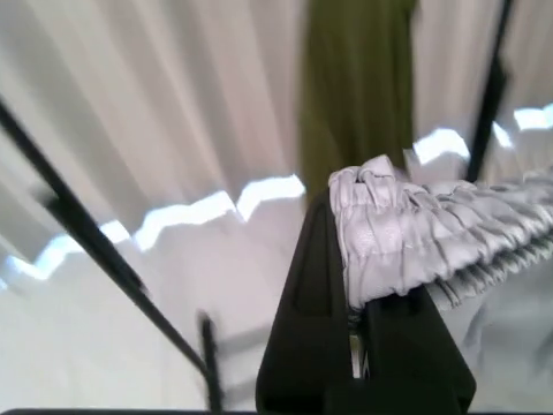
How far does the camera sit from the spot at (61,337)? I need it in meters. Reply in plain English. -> 1.29 m from the camera.
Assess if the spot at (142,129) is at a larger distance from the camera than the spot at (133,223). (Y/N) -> N
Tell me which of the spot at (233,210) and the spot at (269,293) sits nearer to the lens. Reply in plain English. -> the spot at (269,293)
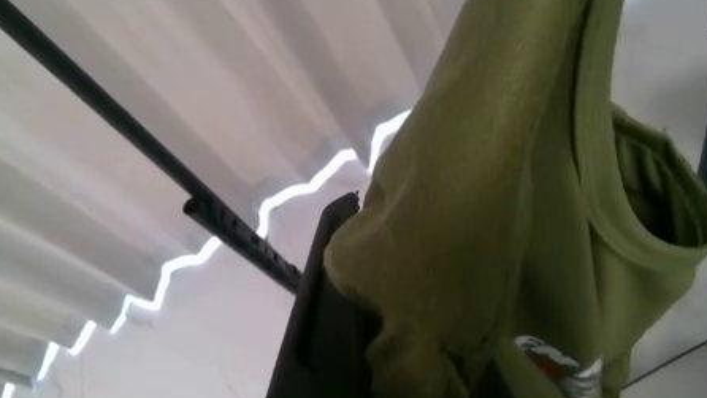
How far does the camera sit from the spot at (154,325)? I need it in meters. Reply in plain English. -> 1.53 m from the camera.
